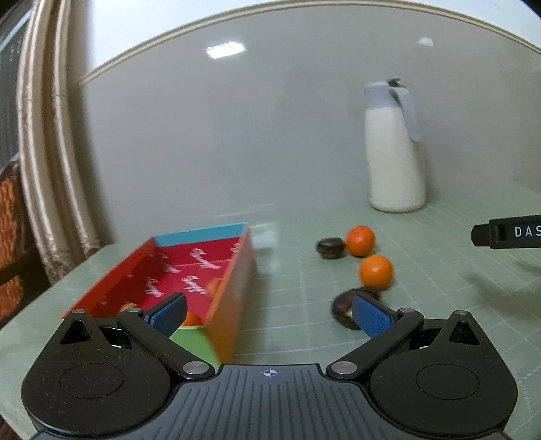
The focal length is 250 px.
What's the distance to the dark fruit seen at <330, 248> from the camera position? [millimetres] Answer in a sentence.
The distance from the camera to the dark fruit seen at <330, 248> comes out to 326 mm.
Width of the dark fruit seen at <330, 248> greater than 90 mm? Answer yes or no.
no
